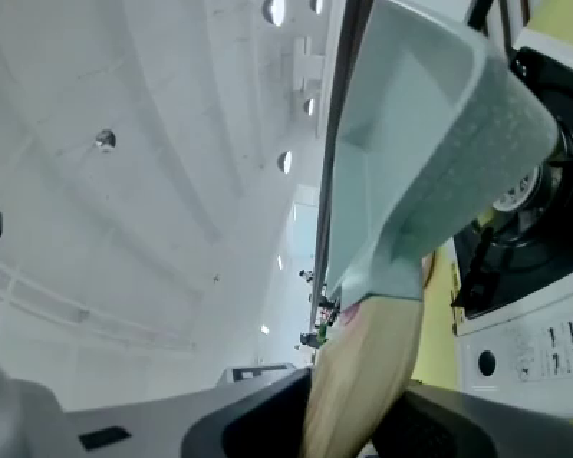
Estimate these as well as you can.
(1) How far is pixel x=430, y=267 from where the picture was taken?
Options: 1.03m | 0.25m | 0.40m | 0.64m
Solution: 0.40m
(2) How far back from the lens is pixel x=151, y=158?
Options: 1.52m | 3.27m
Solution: 3.27m
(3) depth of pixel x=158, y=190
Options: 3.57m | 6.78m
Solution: 3.57m
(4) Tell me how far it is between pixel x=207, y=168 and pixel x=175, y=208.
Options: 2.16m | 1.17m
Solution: 1.17m
